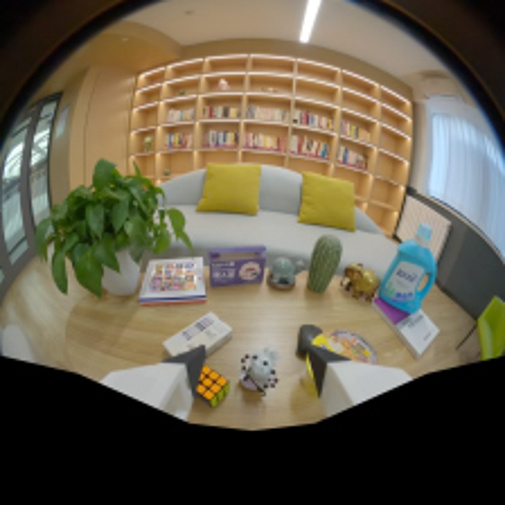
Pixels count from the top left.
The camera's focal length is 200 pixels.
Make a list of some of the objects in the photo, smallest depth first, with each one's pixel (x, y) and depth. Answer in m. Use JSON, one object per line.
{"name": "cow figurine", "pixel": [258, 370], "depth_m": 0.261}
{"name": "rubik's cube", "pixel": [213, 386], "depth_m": 0.264}
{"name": "book", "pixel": [210, 332], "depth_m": 0.395}
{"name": "blue detergent bottle", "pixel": [413, 260], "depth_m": 0.423}
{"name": "green cactus", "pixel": [325, 255], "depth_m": 0.508}
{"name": "book", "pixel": [165, 280], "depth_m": 0.529}
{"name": "golden elephant figurine", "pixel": [357, 280], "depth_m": 0.535}
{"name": "purple box", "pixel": [244, 264], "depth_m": 0.560}
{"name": "gray teapot", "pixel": [282, 273], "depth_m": 0.566}
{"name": "yellow pillow", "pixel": [328, 201], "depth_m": 1.216}
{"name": "yellow pillow", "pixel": [228, 188], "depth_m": 1.257}

